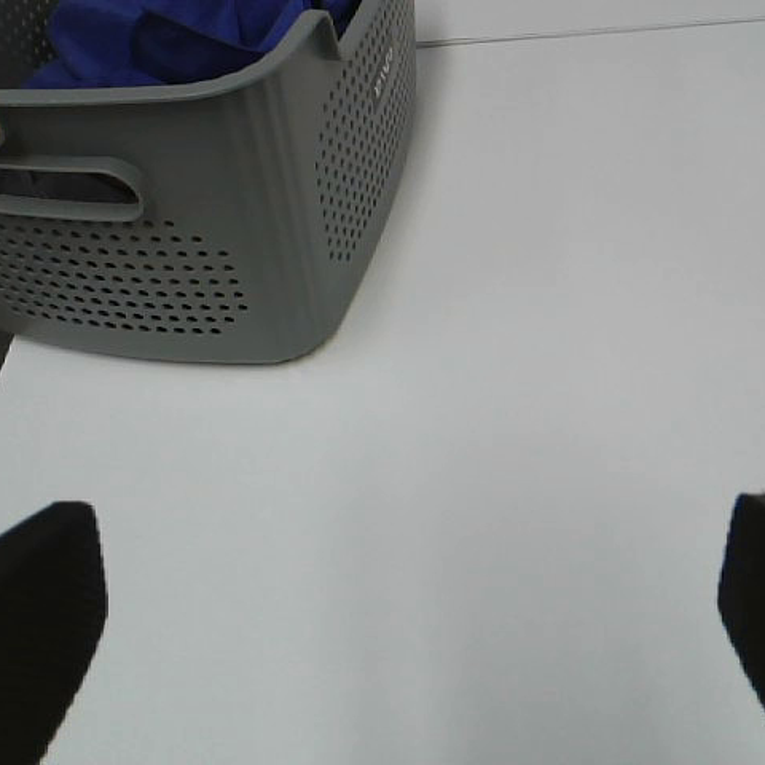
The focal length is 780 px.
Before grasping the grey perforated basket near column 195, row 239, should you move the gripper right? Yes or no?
no
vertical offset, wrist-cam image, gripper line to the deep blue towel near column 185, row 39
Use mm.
up: 77mm
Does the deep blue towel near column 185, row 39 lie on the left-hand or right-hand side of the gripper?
left
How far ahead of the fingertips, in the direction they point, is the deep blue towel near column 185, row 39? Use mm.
about 422mm
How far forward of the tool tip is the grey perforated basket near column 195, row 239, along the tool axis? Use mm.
about 274mm
